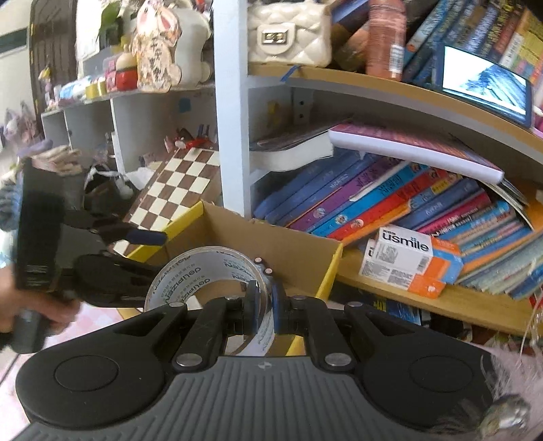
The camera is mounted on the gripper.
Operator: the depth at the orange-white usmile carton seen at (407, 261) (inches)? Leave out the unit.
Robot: 12.7
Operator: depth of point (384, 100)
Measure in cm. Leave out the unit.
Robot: 31.7
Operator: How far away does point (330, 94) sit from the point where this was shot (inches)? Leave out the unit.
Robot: 19.3
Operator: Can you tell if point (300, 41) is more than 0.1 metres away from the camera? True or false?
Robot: True
